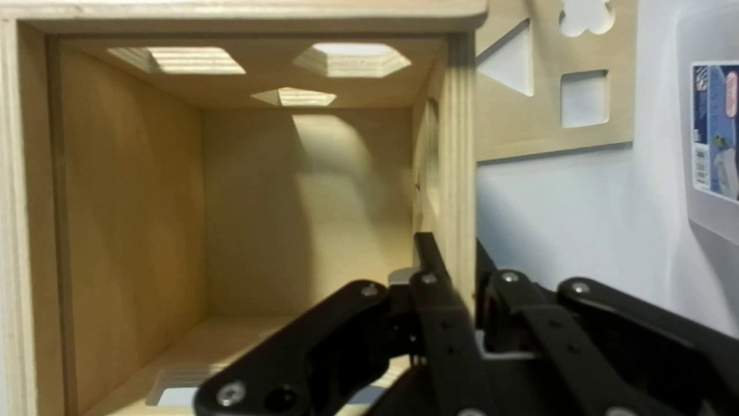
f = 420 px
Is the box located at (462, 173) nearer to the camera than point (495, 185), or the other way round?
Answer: The box located at (462, 173).
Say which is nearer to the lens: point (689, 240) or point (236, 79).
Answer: Point (236, 79).
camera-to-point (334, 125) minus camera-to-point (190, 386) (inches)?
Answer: Approx. 2.9 inches.
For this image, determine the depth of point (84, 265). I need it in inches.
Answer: Approx. 6.0 inches.
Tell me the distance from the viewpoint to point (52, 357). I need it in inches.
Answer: Approx. 5.5 inches.
